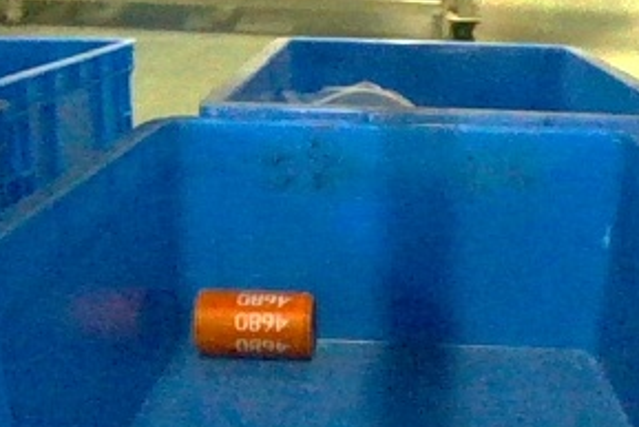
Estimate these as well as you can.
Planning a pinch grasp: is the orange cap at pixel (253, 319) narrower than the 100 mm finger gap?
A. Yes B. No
A.
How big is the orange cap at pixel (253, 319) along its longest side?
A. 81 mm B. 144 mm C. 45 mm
A.
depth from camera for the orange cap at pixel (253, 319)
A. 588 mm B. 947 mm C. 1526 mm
A.
